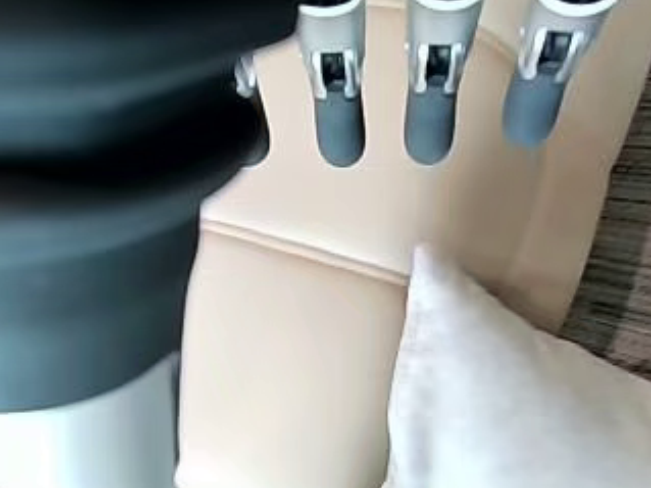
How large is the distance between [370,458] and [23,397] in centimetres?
37.0

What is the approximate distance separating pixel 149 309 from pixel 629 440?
421mm

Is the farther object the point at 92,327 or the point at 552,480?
the point at 552,480

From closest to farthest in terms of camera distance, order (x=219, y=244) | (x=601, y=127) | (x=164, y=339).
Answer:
(x=164, y=339)
(x=219, y=244)
(x=601, y=127)

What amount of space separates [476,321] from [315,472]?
144mm

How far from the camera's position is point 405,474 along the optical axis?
371 mm

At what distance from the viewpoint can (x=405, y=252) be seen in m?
0.435

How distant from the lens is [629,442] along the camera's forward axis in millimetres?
414

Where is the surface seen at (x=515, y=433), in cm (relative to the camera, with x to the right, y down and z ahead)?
(11.1, 11.1, 37.2)

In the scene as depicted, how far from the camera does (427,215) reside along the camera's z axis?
442 millimetres

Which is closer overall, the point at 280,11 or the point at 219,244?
the point at 280,11

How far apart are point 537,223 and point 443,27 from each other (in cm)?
43.1

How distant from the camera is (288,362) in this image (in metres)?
0.431

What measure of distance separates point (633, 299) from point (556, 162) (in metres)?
0.219

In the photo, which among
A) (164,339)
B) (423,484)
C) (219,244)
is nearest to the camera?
(164,339)

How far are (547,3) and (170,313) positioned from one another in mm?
103

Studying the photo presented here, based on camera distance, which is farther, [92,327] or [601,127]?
[601,127]

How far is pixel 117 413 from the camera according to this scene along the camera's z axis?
0.079 metres

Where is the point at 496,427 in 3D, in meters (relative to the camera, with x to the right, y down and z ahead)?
(0.099, 0.106, 0.369)

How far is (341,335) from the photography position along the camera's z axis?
42.7 centimetres

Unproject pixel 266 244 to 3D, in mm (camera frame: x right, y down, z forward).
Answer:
(-43, 0, 466)

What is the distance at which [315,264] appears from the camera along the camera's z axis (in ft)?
1.451

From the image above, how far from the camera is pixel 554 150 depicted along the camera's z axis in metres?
0.537
